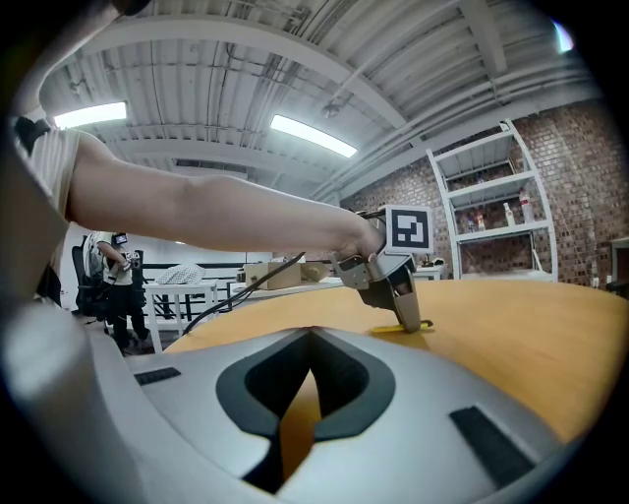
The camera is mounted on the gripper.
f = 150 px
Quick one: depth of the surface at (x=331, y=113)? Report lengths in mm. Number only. 1260
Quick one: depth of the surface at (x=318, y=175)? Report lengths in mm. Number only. 2883
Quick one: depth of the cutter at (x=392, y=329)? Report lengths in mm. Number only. 217
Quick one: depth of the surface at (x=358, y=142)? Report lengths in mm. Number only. 2217
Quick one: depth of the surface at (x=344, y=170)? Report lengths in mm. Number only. 2619
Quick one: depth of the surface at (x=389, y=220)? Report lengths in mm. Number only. 177
